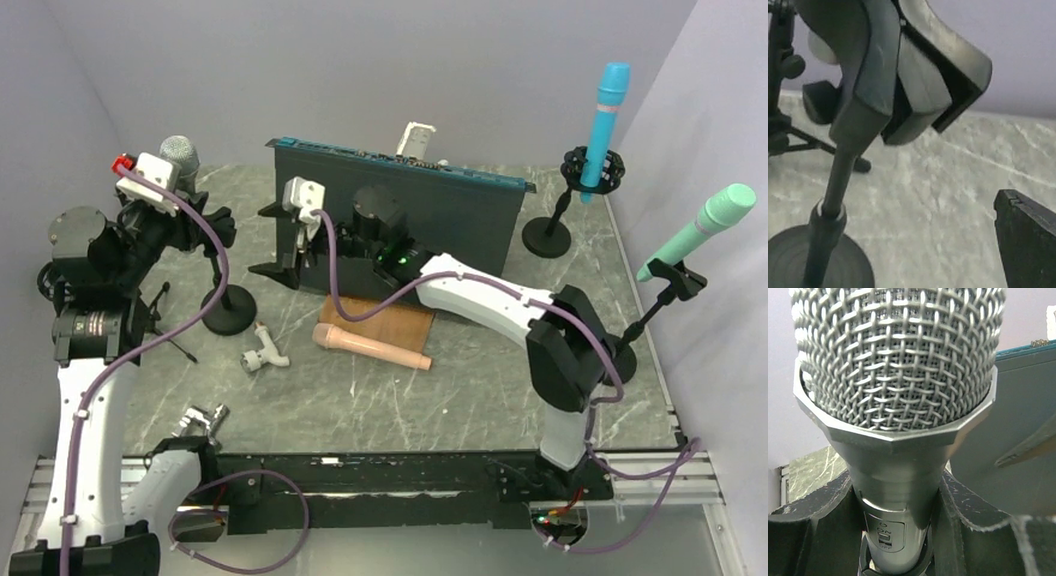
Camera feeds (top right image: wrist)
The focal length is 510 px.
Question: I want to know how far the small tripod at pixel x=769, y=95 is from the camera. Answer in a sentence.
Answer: From where the picture was taken, the small tripod at pixel x=769, y=95 is about 44.6 cm away.

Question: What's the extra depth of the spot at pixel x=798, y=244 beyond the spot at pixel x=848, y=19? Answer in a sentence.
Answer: The depth gap between the spot at pixel x=848, y=19 and the farther spot at pixel x=798, y=244 is 26.7 cm.

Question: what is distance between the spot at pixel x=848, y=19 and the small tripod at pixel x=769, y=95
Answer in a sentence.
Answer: The vector from the spot at pixel x=848, y=19 to the small tripod at pixel x=769, y=95 has a length of 28.7 cm.

